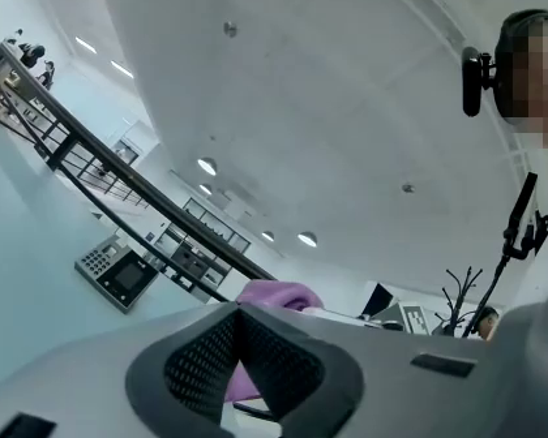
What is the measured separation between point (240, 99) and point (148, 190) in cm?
334.0

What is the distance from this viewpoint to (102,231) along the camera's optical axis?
57.3 cm

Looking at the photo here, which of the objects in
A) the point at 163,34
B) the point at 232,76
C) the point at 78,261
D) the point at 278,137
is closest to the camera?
the point at 78,261

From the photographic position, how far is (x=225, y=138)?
4544 mm

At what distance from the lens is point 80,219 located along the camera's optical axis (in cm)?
49.0

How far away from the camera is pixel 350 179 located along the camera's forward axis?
11.984 ft

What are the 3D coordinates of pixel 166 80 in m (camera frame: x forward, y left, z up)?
(2.680, 1.849, 2.475)

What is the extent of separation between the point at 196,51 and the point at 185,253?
6476 mm

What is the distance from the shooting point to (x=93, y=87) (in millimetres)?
3533

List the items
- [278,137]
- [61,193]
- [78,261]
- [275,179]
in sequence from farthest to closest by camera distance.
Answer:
[275,179]
[278,137]
[61,193]
[78,261]

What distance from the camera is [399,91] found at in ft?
6.598

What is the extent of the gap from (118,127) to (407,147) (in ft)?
21.539

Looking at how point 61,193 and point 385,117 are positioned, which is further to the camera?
point 385,117

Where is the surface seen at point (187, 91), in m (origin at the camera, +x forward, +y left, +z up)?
(3.311, 1.718, 2.616)

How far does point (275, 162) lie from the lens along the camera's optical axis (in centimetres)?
439.2

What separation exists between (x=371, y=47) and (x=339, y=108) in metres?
0.989

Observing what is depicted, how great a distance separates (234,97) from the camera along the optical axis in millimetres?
3328

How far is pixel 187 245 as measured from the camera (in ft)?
22.966

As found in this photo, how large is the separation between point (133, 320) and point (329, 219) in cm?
497.2

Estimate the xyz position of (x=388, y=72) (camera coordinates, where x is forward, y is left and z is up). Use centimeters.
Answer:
(188.7, -143.2, 169.6)

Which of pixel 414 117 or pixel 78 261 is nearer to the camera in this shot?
pixel 78 261

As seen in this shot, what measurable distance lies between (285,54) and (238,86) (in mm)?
1179
